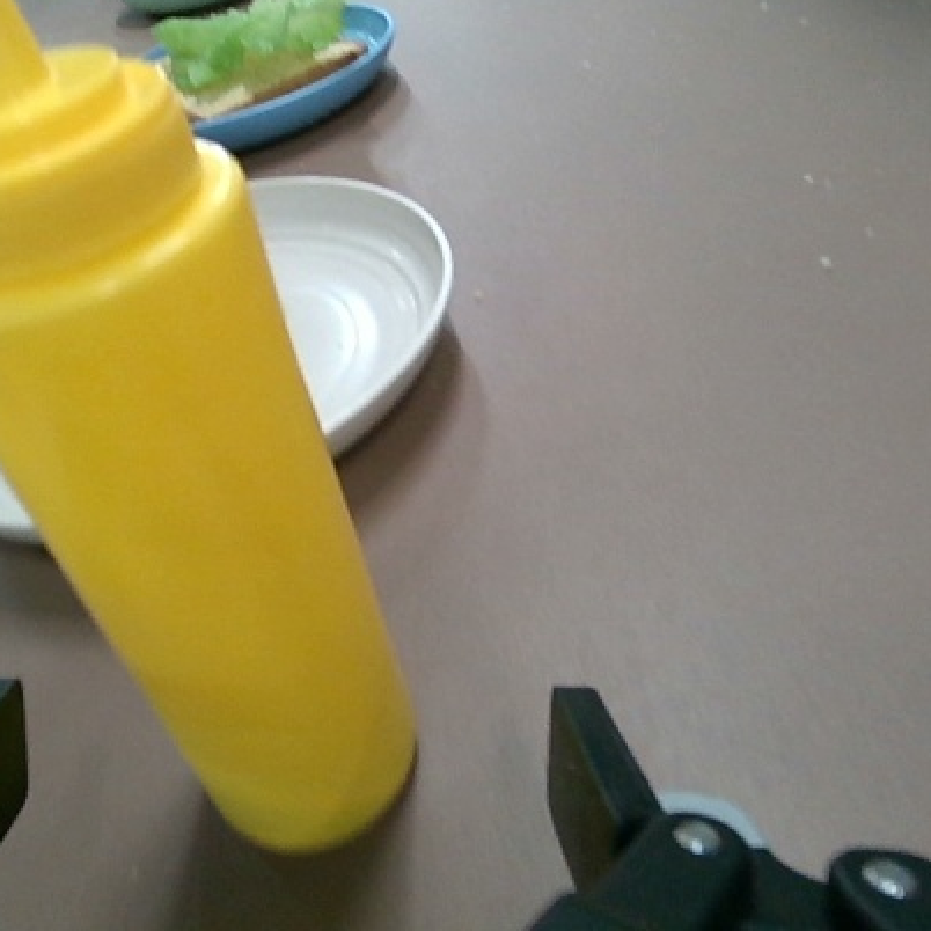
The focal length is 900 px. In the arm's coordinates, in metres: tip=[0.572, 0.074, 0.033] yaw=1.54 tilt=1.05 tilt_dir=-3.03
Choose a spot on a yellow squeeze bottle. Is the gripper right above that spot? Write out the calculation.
Yellow squeeze bottle: pixel (89, 299)
Where the gripper would land: (296, 704)
Gap right in the image ≈ 0.004 m
Gap up in the image ≈ -0.010 m (measured parallel to the ground, though from here the point appears above the landing spot)
Image right, in the arm's axes = (cos(yaw), sin(yaw)) = (cos(1.54), sin(1.54)) = (0.031, 1.000)
Image up, in the arm's axes = (-sin(yaw), cos(yaw)) = (-1.000, 0.031)
Move = gap right × image right + gap up × image up = 0.004 × (0.031, 1.000) + (-0.010) × (-1.000, 0.031) = (0.010, 0.004) m
Target = tip + move = (0.572, 0.074) + (0.010, 0.004) = (0.582, 0.078) m
Length of the move = √(0.010² + 0.004²) = 0.011 m
Lined up (within 0.02 m)? 0.011 < 0.02, so yes
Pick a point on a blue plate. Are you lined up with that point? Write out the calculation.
Blue plate: pixel (244, 130)
Where the gripper would land: (296, 704)
Gap right in the image ≈ -0.049 m
Gap up in the image ≈ 0.362 m
Image right, in the arm's axes = (cos(yaw), sin(yaw)) = (cos(1.54), sin(1.54)) = (0.031, 1.000)
Image up, in the arm's axes = (-sin(yaw), cos(yaw)) = (-1.000, 0.031)
Move = gap right × image right + gap up × image up = -0.049 × (0.031, 1.000) + 0.362 × (-1.000, 0.031) = (-0.364, -0.038) m
Target = tip + move = (0.572, 0.074) + (-0.364, -0.038) = (0.208, 0.036) m
Length of the move = √((-0.364)² + (-0.038)²) = 0.366 m
Lined up (within 0.02 m)? 0.366 ≥ 0.02, so no
